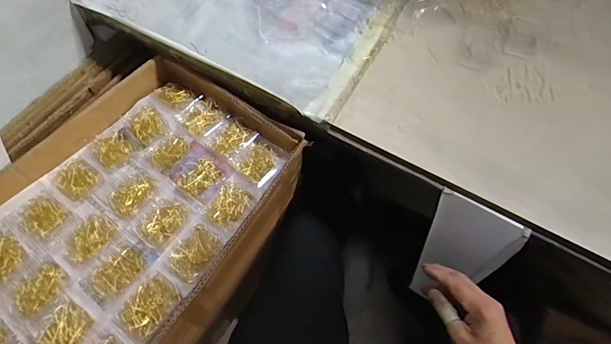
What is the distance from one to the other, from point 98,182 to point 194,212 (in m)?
0.164

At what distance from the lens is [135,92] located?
0.578 m

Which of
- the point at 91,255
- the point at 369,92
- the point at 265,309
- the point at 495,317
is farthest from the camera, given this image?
the point at 265,309

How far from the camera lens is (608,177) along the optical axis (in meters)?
0.537

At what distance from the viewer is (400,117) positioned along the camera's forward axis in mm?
551

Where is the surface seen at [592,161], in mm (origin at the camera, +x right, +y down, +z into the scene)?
(409, -17, 545)

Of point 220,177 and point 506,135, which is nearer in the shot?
point 220,177

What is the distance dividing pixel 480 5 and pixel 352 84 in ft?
1.118

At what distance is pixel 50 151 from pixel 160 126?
16.4 centimetres

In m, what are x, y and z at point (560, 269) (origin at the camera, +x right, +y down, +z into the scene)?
(0.543, 0.206, 0.820)

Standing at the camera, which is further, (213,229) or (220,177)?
(220,177)

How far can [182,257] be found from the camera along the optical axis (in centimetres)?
46.2

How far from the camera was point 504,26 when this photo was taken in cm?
67.5

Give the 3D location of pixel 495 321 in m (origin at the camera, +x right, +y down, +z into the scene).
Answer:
(0.204, 0.161, 0.410)

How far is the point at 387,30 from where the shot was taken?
639 mm

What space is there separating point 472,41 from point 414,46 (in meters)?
0.109

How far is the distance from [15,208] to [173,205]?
0.747 ft

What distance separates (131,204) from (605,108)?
749 mm

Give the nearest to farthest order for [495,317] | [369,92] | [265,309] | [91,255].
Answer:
[495,317] → [91,255] → [369,92] → [265,309]

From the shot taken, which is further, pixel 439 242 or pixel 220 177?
pixel 439 242

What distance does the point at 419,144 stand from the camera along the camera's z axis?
0.539 metres

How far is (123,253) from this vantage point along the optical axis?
1.501 feet

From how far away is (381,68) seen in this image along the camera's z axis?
1.918 ft
